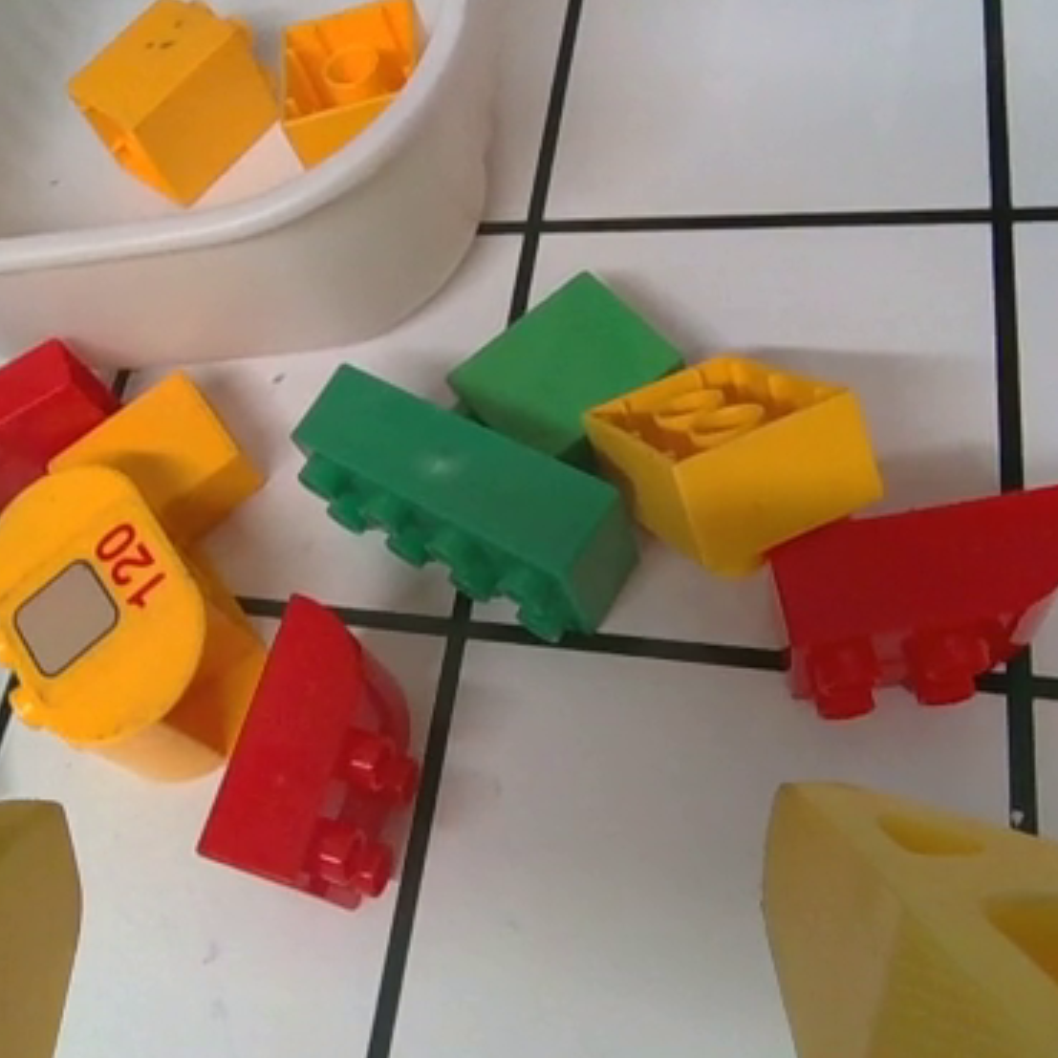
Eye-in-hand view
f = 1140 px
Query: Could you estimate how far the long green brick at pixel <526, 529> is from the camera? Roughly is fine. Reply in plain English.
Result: Approximately 20cm.
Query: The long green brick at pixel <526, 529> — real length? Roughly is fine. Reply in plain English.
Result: I'd guess 7cm.
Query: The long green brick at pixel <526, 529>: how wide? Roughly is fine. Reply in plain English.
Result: I'd put it at 3cm.
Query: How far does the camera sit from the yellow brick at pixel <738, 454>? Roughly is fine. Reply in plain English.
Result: Estimated at 18cm.
